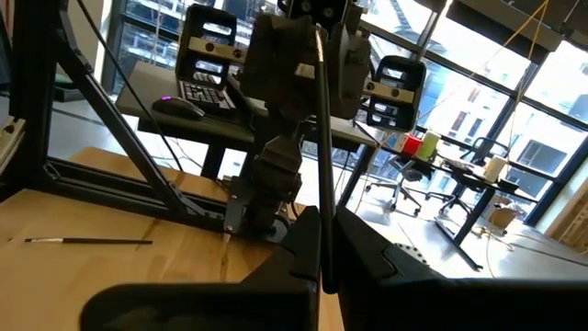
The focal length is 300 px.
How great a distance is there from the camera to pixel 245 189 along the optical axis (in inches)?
24.52

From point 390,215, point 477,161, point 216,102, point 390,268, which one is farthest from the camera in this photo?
point 477,161

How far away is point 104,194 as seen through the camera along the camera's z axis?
1.522 ft

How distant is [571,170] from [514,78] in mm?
1774

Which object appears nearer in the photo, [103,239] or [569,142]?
[103,239]

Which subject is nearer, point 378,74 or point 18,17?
point 378,74

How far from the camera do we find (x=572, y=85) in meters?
3.769

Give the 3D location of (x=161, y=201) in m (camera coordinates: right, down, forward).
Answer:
(-0.233, 0.061, 0.499)

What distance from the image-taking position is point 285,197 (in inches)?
19.61

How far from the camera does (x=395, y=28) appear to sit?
11.002 feet

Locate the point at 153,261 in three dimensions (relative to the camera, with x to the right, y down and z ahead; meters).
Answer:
(-0.199, 0.131, 0.404)

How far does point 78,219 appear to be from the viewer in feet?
1.382

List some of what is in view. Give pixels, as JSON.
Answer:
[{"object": "handle", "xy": [320, 119]}]

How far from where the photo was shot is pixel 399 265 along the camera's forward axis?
2.47 inches

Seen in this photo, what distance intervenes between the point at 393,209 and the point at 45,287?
328.7 cm

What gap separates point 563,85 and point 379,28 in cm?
254.5

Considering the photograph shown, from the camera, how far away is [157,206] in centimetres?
48.7

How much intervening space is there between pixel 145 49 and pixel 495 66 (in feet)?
13.124
